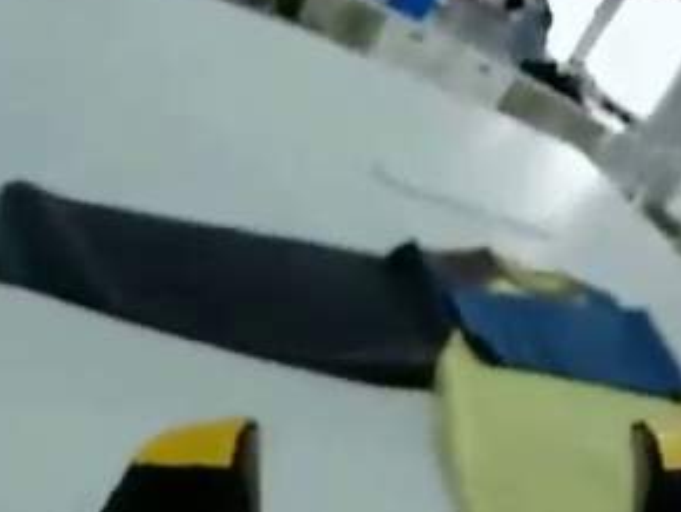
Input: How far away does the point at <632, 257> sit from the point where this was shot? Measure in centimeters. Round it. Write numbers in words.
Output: seventy-two centimetres
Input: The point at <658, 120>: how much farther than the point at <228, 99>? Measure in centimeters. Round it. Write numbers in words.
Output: three hundred thirty-three centimetres
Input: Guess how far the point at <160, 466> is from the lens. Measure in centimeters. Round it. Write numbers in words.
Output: nine centimetres
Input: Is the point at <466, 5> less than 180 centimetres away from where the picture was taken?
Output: no
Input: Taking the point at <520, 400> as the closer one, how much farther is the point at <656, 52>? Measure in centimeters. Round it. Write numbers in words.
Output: three hundred ninety-four centimetres
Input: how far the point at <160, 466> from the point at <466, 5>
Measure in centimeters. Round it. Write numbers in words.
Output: four hundred eighty-eight centimetres
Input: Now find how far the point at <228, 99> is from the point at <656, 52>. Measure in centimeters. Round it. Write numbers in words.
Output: five hundred forty-eight centimetres
